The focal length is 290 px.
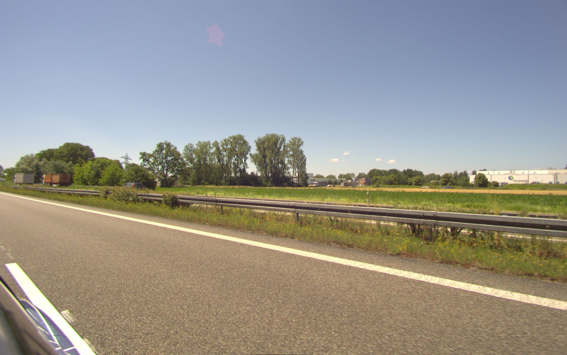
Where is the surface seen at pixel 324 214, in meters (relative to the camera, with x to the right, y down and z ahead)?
(1.31, 1.05, 8.45)

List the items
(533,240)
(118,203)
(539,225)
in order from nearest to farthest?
(539,225) → (533,240) → (118,203)

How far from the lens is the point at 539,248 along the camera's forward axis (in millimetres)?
5585

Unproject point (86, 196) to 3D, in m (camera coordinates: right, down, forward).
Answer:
(-15.07, 1.53, 23.04)

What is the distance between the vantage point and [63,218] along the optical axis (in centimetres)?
1181

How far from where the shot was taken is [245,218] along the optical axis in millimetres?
11147

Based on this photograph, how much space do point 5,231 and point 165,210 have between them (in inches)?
220

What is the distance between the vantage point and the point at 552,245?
5.46m

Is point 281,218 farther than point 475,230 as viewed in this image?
Yes

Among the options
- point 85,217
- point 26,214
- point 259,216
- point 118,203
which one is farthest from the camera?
point 118,203

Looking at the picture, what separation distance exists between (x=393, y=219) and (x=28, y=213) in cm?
1596

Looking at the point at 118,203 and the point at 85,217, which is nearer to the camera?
the point at 85,217

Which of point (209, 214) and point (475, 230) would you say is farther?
point (209, 214)

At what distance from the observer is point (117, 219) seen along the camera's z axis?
1144 cm

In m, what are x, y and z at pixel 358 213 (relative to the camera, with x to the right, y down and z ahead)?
(2.08, 0.93, 7.68)

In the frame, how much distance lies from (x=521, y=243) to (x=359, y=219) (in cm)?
338

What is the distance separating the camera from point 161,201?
50.7 ft

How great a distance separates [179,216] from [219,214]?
152 centimetres

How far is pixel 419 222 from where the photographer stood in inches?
265

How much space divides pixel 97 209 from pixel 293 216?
11.2m

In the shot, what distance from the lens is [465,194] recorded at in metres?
55.4

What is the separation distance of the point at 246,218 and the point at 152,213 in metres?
4.49

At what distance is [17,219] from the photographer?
11.7 metres
